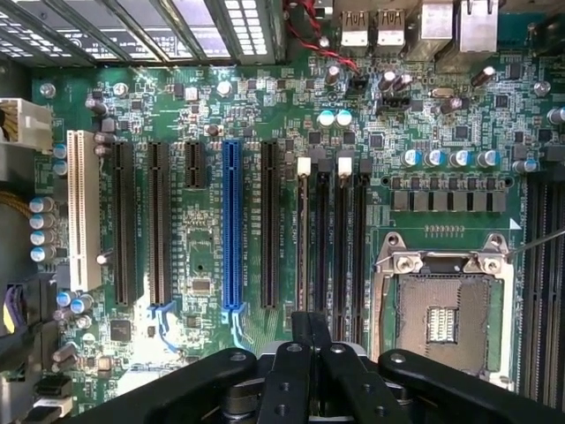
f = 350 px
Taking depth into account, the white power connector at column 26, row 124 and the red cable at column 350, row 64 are 0.16 metres apart.
